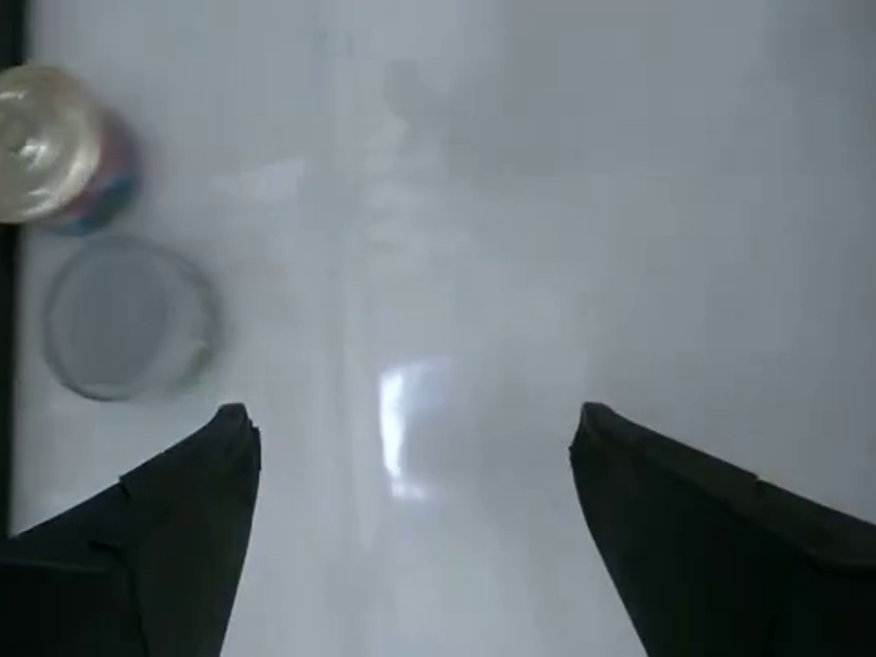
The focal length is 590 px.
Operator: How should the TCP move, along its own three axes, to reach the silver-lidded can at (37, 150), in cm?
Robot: left: 17.7; up: 4.1; forward: 21.9
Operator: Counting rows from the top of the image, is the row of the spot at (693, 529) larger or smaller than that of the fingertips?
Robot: larger
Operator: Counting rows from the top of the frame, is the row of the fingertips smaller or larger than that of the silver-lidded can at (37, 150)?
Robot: larger
